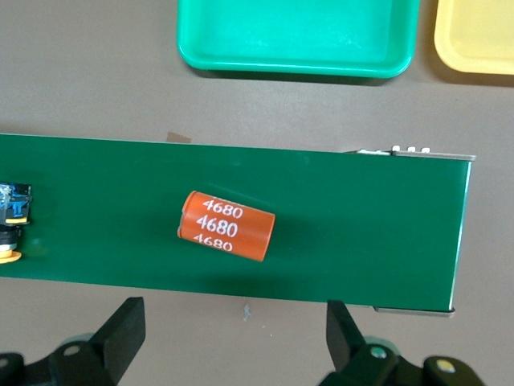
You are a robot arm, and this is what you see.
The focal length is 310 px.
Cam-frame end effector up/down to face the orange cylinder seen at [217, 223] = up
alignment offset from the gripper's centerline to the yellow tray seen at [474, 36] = right 25.0 centimetres and up 21.2 centimetres
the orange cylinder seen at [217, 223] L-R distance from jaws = left 2.0 centimetres
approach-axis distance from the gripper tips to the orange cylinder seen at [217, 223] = 7.5 centimetres
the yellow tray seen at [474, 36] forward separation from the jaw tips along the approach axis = 20.0 centimetres
